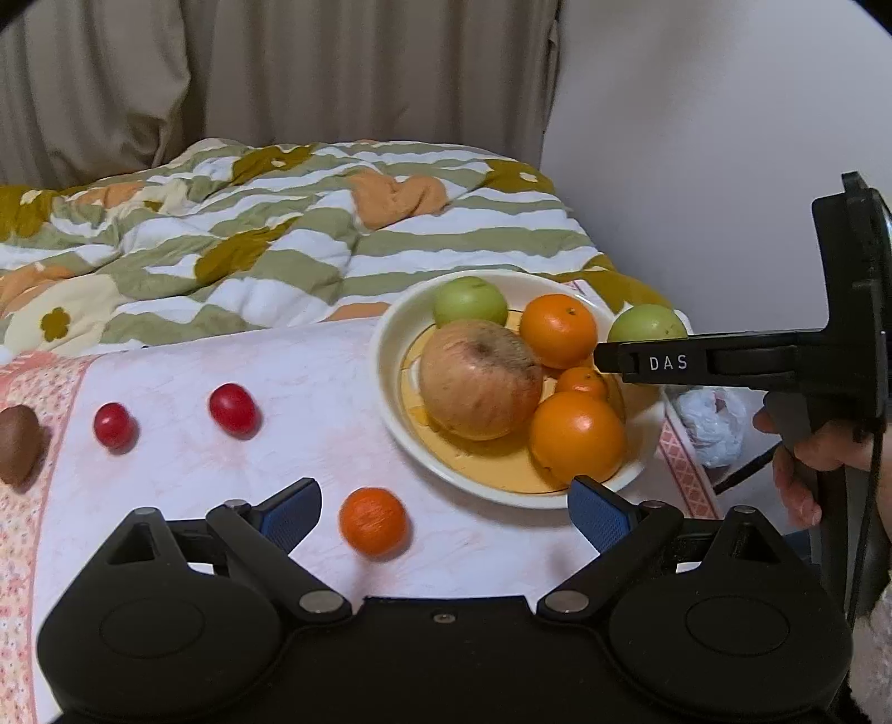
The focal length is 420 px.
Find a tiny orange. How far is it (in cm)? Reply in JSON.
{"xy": [373, 521], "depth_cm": 19.6}
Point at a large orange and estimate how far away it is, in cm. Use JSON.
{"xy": [577, 436], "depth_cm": 21.1}
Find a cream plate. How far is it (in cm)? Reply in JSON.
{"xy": [410, 315], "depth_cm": 29.6}
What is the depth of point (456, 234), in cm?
76.7
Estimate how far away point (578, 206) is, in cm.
106.0
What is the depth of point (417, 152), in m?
1.037
